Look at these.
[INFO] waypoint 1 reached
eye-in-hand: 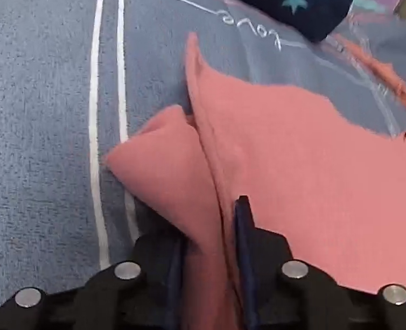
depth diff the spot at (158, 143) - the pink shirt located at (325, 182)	-2.2 inches
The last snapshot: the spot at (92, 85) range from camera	5.2 inches
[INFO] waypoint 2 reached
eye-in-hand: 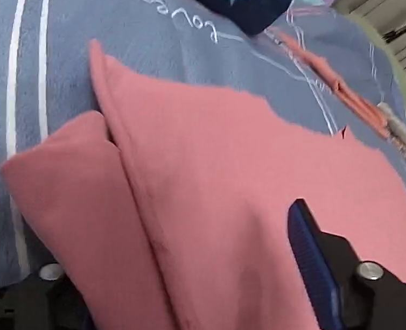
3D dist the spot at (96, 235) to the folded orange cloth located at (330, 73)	17.3 inches
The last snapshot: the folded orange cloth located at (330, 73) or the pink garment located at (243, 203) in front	the pink garment
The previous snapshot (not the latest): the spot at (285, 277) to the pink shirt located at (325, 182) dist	4.3 inches
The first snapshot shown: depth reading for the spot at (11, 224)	3.6 inches
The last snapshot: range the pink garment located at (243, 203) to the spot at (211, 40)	5.5 inches
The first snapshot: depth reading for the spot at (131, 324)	2.8 inches
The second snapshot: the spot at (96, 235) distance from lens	3.7 inches
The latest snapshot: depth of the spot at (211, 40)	9.1 inches
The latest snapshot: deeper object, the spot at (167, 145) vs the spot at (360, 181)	the spot at (360, 181)
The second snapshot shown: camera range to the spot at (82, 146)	4.2 inches
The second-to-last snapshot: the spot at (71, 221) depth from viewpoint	4.0 inches
